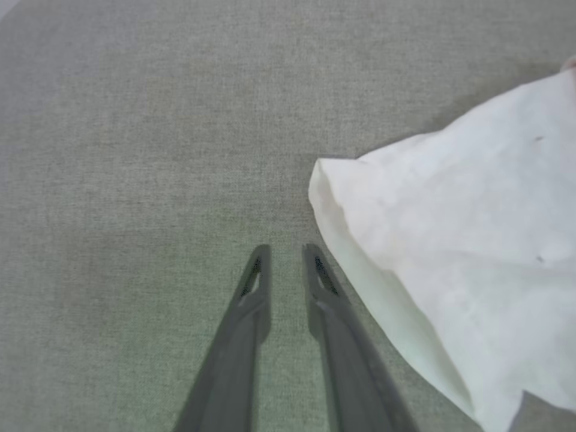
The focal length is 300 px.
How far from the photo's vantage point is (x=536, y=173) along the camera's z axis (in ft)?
0.397

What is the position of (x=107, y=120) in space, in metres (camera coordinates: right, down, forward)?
(-0.097, -0.051, 0.155)

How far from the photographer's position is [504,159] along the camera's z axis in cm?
12.3

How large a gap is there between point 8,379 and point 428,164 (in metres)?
0.228

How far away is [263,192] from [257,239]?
0.074ft

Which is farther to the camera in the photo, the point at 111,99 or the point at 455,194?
the point at 111,99

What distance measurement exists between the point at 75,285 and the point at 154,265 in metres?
0.043

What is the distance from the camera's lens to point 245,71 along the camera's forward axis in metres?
0.151

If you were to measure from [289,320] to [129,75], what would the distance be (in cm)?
15.4

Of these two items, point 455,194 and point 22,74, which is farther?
point 22,74

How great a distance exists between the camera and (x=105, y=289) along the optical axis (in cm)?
14.4

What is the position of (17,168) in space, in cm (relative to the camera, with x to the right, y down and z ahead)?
(-14.9, -2.6, 15.6)

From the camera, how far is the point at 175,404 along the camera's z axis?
132mm

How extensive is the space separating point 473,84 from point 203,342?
0.589 feet

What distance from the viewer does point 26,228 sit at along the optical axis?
0.151 m

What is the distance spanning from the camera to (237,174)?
0.470 ft

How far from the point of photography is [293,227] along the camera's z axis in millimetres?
137

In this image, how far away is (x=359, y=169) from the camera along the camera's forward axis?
12.4 centimetres

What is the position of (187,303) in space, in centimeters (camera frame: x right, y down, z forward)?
(-4.7, 4.1, 13.9)

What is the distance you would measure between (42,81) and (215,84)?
0.107m
